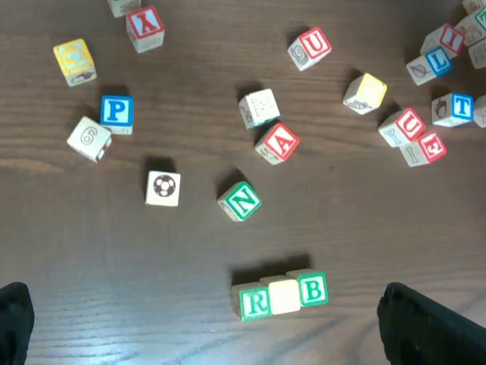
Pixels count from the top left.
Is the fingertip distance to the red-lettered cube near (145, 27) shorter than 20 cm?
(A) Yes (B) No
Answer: (B)
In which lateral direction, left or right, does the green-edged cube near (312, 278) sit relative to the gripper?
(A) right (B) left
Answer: (A)
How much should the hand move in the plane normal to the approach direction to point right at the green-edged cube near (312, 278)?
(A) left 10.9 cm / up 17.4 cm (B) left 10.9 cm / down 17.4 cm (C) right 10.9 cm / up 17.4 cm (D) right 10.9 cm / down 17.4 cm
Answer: (D)
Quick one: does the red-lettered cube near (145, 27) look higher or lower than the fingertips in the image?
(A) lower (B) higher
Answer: (B)
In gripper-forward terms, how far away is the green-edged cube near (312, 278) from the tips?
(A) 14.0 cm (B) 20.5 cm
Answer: (B)
